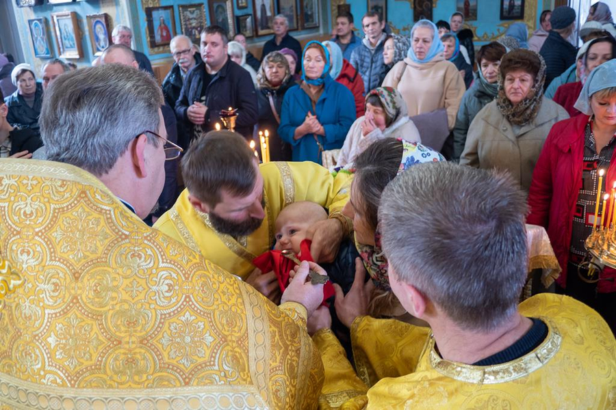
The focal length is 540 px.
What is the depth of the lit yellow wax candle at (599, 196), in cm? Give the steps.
Edge pixels: (601, 168), (596, 230)
Actual span ~ 25.3 cm
Apparent span = sqrt((601 - 596)**2 + (230 - 168)**2) = 62 px
Depth = focal length * actual span / apparent span = 540 * 25.3 / 62 = 220.4 cm
